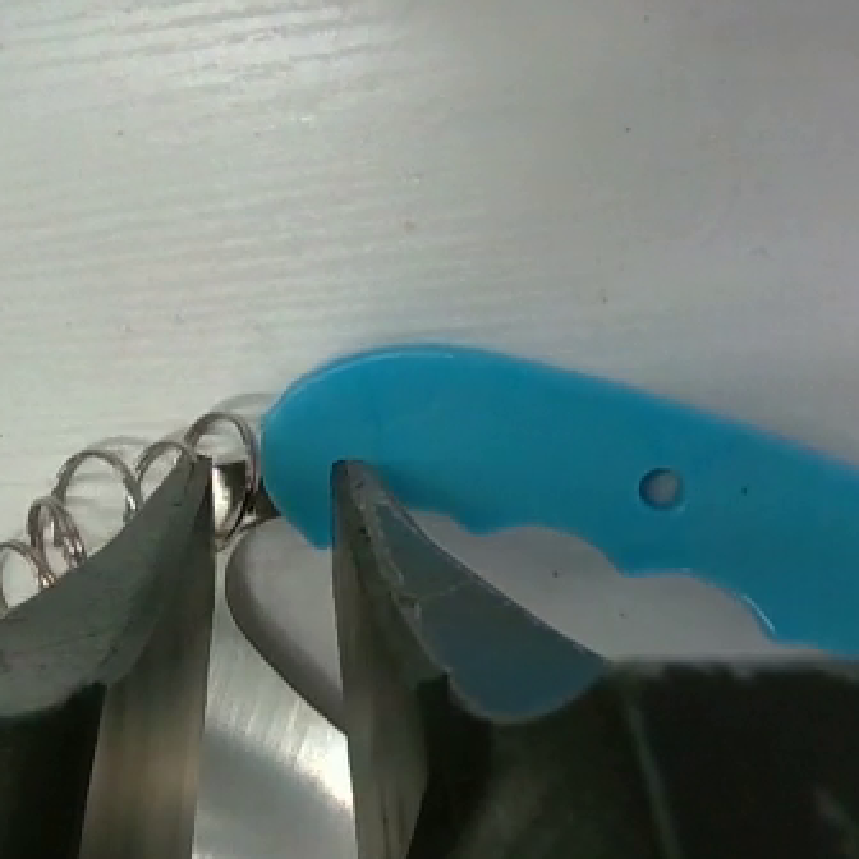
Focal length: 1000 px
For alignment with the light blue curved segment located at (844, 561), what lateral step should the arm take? 8.0 centimeters to the right
